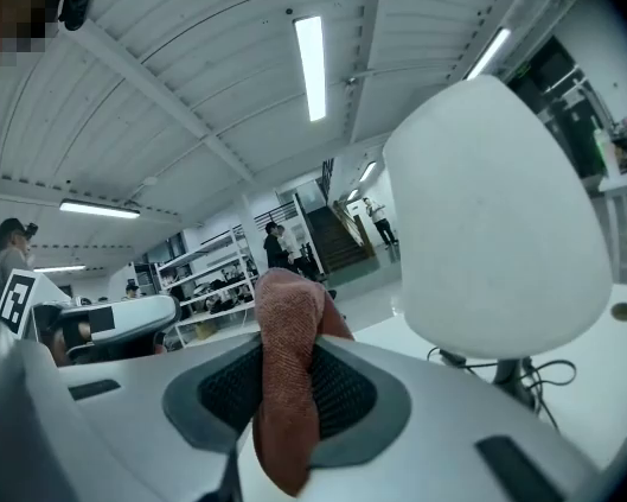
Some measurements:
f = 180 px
Input: What's the distance to the point at <199, 113> from the camera position?
Output: It's about 1.42 m away.
Input: Estimate how far from the lens the point at <370, 107> is.
Output: I'd say 2.46 m.
Input: I'm wondering how far the point at <198, 205> is from the point at <397, 94>.
Output: About 4.38 m.
Input: Depth estimate for the point at <378, 279>, please.
Output: It's about 3.48 m away.
Input: Quick one: depth of the point at <240, 298>?
Output: It's 3.18 m away.
Input: Please report the distance between the lens and the point at <305, 105>.
Output: Somewhere near 2.02 m.
Input: Report the depth value at the point at <198, 205>.
Output: Somewhere near 3.31 m.
